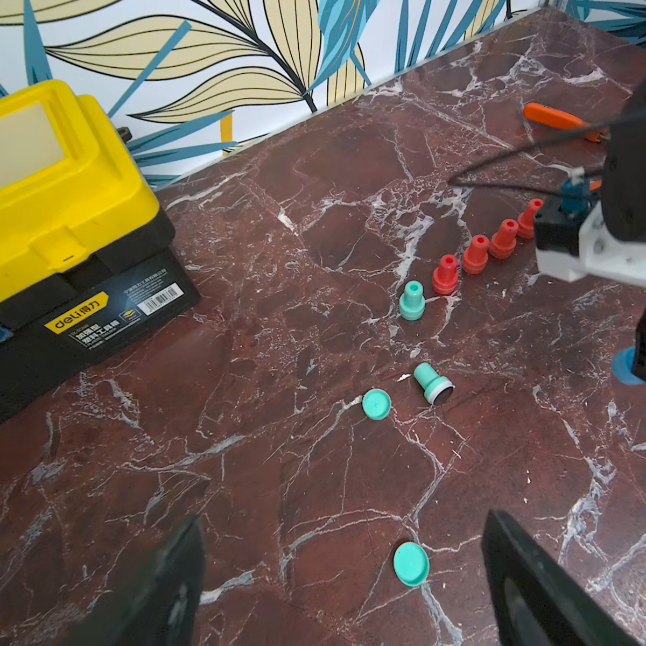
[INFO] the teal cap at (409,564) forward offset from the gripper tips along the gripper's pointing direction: 108 mm.
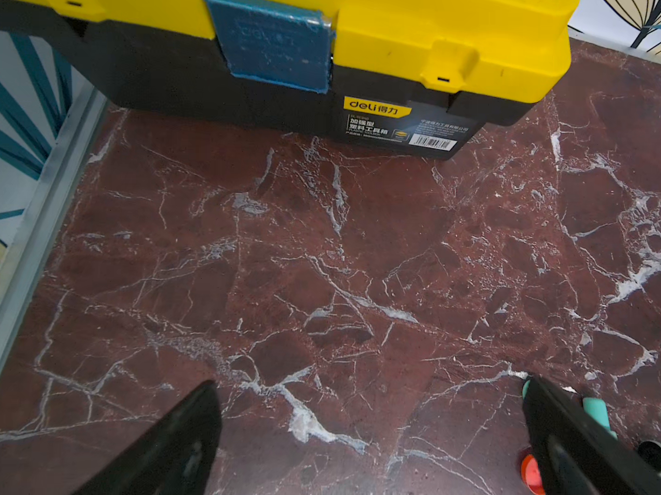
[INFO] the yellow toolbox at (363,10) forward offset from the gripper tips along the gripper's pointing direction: 135 mm.
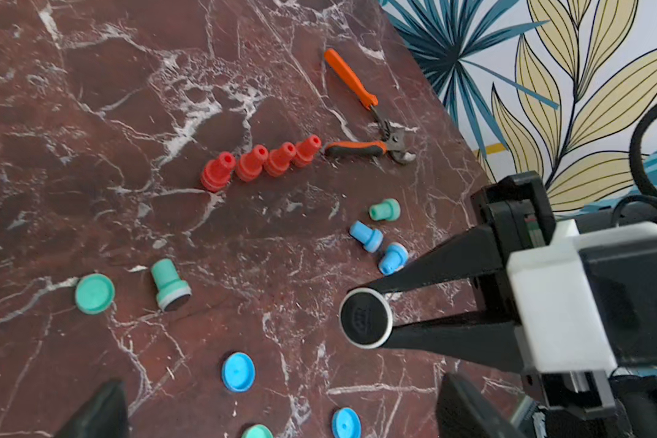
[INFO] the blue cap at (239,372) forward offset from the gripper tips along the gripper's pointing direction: 166 mm.
